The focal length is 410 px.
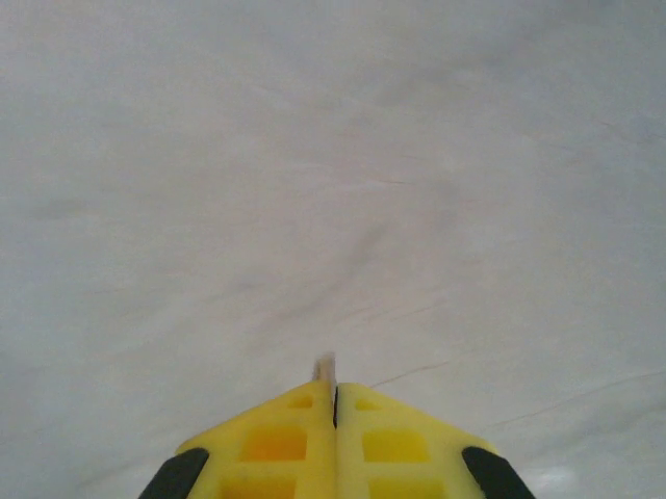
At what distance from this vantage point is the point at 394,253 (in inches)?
7.50

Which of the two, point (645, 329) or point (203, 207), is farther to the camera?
point (203, 207)

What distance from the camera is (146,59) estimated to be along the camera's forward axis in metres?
0.21

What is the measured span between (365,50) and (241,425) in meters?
0.17

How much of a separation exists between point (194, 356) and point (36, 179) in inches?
5.38

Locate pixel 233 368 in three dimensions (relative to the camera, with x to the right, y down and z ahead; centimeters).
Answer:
(-5.0, 6.2, 21.5)

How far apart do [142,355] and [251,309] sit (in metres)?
0.07

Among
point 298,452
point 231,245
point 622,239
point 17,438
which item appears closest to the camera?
point 298,452

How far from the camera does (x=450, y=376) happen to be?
0.19 meters

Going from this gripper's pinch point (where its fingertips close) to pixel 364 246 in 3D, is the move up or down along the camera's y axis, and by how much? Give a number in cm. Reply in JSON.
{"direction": "up", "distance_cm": 3.7}

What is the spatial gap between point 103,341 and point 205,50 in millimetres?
169

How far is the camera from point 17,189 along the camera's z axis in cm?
23.6

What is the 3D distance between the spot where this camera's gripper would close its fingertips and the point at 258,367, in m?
0.13

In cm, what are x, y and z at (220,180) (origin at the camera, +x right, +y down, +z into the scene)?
(-5.5, -3.6, 20.6)

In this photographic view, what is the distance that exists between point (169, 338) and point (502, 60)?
21.2cm

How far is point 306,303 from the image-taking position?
0.20m

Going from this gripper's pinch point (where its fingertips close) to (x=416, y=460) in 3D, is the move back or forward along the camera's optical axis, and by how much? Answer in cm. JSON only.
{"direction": "back", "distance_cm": 2.5}

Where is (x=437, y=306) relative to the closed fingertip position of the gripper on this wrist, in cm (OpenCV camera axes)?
(4.9, -1.0, 9.6)

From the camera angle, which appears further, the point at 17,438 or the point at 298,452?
the point at 17,438

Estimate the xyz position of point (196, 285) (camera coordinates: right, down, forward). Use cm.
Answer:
(-7.0, 1.8, 21.5)

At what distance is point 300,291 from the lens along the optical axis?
203mm

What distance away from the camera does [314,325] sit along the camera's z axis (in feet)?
0.67

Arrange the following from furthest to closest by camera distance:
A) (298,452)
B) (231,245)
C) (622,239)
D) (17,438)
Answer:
(17,438)
(231,245)
(622,239)
(298,452)

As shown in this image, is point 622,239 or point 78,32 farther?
point 78,32

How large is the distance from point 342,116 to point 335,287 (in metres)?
0.08

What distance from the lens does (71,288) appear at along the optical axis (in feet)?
0.77

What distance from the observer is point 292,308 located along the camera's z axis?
0.20 metres
